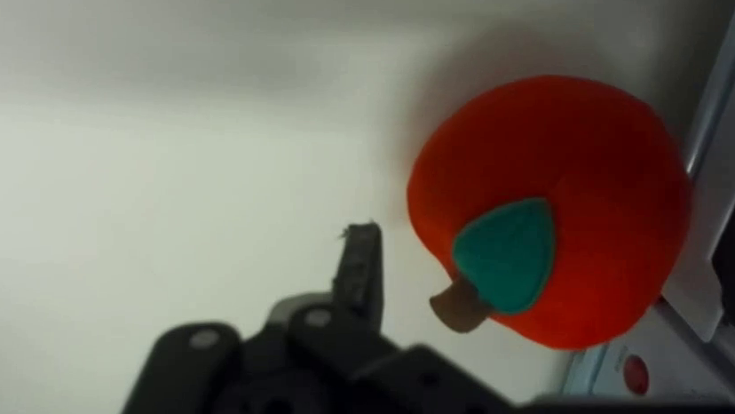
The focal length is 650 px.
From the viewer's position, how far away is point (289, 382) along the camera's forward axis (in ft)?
0.381

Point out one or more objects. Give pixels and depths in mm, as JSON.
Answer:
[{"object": "apple", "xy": [556, 141], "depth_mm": 172}]

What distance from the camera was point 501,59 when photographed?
8.34 inches

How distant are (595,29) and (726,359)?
112mm

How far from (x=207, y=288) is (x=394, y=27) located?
11.1 centimetres

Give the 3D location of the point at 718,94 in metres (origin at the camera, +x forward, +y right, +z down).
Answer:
(0.191, 0.108, -0.035)

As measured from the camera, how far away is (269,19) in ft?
0.631

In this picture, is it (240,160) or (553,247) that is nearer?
(553,247)

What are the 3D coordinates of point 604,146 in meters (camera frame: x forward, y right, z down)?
(0.171, 0.064, -0.016)

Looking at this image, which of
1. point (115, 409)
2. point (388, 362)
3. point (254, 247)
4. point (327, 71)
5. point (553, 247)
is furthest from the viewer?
point (115, 409)

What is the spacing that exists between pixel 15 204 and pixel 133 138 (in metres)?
0.041

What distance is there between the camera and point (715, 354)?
0.617 ft

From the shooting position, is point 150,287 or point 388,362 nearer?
point 388,362

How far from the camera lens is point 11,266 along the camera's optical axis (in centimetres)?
21.8

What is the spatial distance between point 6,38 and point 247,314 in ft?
0.383

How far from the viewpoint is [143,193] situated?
8.37 inches

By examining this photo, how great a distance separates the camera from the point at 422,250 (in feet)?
0.796

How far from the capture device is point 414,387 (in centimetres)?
9.2
